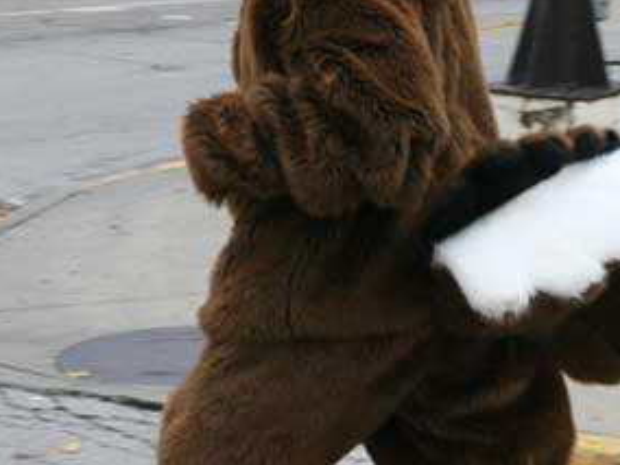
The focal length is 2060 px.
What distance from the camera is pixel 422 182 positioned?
3.26 meters

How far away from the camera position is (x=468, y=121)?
3.53 meters

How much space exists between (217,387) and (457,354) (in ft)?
1.36

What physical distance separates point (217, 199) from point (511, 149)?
53 cm

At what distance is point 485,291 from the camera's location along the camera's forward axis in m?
3.30

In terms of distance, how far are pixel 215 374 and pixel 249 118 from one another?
1.53 ft

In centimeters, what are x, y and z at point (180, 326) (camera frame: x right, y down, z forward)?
(-46, 33, 739)

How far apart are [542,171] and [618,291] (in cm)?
39

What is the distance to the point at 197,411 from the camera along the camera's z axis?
3.43m

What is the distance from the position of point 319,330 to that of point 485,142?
48 cm

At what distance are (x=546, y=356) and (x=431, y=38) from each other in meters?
0.66

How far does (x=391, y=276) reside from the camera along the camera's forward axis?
11.2 feet

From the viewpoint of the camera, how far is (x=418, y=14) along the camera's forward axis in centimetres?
330

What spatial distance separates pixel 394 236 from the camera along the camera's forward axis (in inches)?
134

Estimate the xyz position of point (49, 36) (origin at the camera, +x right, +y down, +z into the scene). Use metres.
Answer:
(-1.97, -1.48, 15.53)

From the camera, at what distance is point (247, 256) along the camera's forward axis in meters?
3.41

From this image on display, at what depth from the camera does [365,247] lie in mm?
3389

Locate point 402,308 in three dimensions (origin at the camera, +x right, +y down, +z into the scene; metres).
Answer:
(0.15, 0.13, 3.41)
